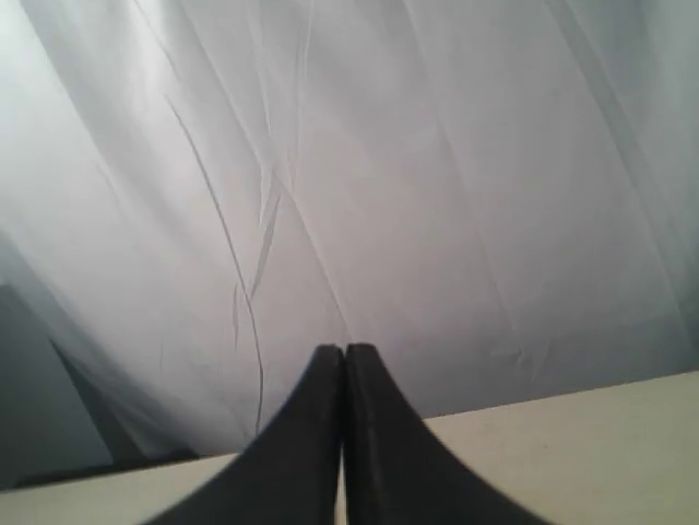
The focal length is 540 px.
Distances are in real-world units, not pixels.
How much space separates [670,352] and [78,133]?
89.6 centimetres

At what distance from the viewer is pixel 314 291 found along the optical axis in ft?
2.69

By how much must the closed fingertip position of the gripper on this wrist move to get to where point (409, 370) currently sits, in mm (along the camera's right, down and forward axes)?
(97, 174, 727)

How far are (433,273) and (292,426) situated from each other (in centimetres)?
70.9

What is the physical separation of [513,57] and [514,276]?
0.29 m

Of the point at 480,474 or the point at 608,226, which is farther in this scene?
the point at 608,226

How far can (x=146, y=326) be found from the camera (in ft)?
2.95

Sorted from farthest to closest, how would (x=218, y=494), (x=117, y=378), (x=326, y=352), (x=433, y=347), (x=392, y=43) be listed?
(x=117, y=378), (x=433, y=347), (x=392, y=43), (x=326, y=352), (x=218, y=494)

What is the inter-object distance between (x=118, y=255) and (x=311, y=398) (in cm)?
83.6

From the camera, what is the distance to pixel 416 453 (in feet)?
0.25

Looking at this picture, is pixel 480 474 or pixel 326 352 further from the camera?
pixel 480 474

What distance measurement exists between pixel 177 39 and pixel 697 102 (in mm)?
649

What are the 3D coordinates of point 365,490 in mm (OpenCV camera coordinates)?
(2, 32, 68)

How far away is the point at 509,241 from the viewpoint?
745mm

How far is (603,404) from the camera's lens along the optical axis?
654 millimetres

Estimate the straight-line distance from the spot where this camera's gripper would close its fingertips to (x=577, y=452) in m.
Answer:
0.57

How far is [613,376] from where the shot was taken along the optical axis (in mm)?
795

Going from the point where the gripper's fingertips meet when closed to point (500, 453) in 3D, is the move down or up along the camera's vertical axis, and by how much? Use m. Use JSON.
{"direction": "down", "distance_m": 0.217}

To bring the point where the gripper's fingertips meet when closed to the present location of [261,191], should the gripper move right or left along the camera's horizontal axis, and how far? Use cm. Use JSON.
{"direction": "left", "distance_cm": 12.2}

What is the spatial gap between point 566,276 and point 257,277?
0.45 metres

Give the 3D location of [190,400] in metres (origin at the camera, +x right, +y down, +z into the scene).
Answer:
(-0.274, 0.282, 0.945)

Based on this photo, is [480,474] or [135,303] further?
[135,303]

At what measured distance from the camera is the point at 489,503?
6.3 cm

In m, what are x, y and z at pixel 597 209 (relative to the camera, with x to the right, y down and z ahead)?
(0.330, -0.039, 0.715)

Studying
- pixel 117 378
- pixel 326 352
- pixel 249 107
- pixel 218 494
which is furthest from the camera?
pixel 117 378

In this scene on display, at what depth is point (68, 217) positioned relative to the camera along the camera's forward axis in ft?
2.74

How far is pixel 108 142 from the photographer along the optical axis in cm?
77.1
